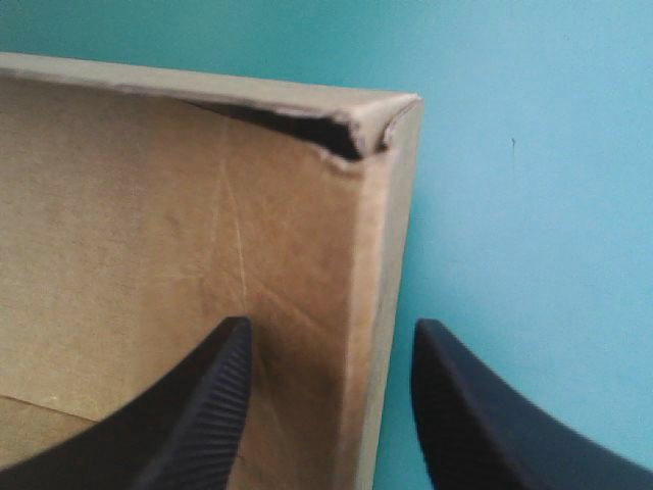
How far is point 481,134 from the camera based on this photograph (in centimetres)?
25.4

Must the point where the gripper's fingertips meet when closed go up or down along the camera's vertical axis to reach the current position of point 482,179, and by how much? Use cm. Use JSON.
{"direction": "up", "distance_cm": 5.3}

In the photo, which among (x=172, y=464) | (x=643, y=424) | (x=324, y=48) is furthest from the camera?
(x=324, y=48)

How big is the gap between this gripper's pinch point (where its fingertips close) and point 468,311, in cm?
13.8

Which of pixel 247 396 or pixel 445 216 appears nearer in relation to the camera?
pixel 247 396

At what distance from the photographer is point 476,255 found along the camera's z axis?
246mm

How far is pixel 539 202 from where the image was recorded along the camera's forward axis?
0.800 ft

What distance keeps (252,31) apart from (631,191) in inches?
8.42

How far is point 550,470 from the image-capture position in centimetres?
6.4

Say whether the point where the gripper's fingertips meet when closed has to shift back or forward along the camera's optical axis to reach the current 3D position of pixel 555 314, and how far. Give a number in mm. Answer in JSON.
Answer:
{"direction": "forward", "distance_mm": 113}

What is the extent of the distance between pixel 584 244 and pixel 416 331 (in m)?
0.158

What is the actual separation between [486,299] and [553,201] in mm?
57

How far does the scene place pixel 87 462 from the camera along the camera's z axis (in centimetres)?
6.3

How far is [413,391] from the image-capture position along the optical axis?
0.390 ft

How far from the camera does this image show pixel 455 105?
0.259 m

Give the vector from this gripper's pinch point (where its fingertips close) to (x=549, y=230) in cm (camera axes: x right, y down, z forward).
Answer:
(10.5, -2.8, 11.9)

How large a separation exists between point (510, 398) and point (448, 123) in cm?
19.3

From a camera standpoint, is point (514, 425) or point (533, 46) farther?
point (533, 46)

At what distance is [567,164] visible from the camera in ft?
0.800

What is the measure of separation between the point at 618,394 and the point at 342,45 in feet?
0.711

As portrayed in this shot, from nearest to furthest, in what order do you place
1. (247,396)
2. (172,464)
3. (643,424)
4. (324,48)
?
(172,464), (247,396), (643,424), (324,48)

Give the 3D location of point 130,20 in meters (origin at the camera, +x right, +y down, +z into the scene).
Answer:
(-0.119, -0.122, 0.310)

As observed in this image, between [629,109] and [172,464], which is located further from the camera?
[629,109]

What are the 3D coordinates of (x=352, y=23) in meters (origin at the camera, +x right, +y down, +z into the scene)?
(0.015, -0.108, 0.277)

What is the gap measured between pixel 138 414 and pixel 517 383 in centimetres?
20.0

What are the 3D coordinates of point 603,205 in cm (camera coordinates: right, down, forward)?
(13.0, -0.7, 23.8)

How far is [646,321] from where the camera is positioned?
0.227 metres
